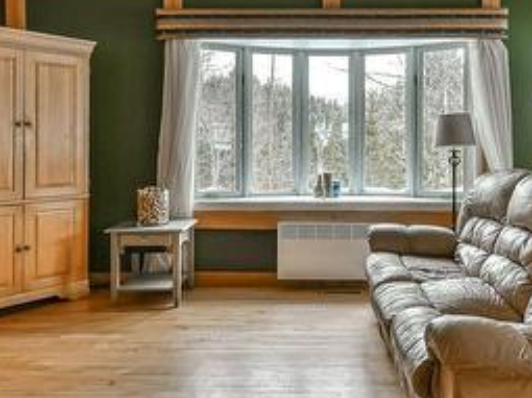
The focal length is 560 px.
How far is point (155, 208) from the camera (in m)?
4.184
